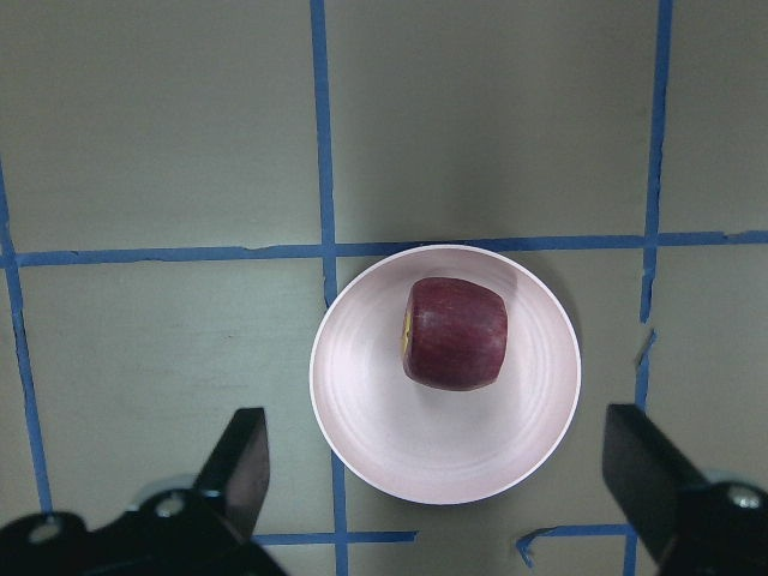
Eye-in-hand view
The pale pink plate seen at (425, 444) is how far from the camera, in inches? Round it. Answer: The pale pink plate seen at (425, 444) is at a depth of 17 inches.
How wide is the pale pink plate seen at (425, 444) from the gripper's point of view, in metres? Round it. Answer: From the image, the width of the pale pink plate seen at (425, 444) is estimated at 0.20 metres.
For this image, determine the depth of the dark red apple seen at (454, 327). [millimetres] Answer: Looking through the camera, the dark red apple seen at (454, 327) is about 349 millimetres away.
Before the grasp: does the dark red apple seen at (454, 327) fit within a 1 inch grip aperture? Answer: No.
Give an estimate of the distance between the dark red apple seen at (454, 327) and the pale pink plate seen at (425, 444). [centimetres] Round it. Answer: The Euclidean distance from the dark red apple seen at (454, 327) to the pale pink plate seen at (425, 444) measures 13 centimetres.
